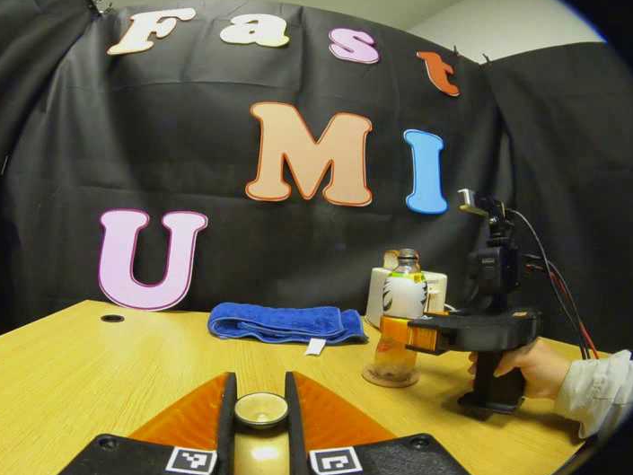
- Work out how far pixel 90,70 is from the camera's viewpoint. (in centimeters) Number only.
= 61.9
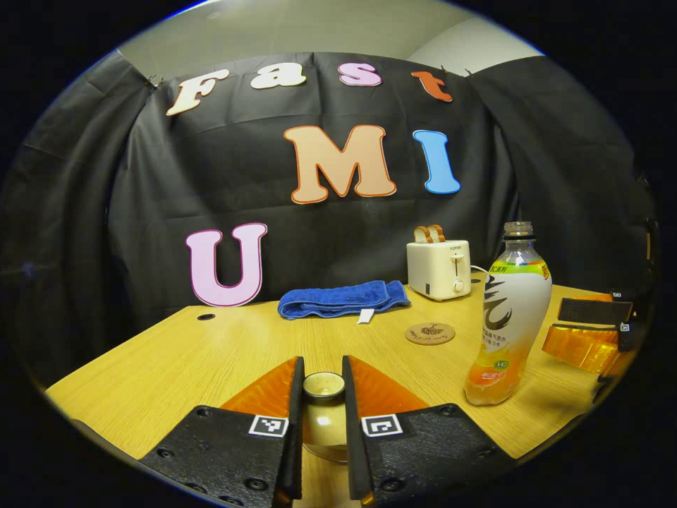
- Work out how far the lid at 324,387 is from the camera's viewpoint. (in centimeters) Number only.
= 8.9
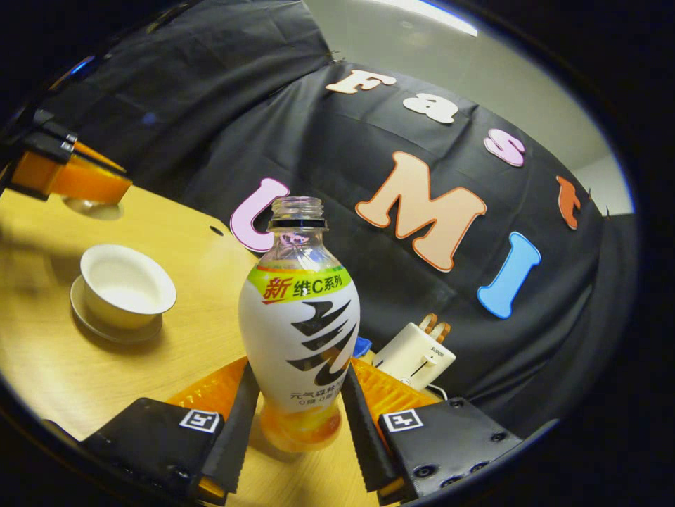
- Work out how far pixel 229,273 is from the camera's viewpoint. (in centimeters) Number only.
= 48.4
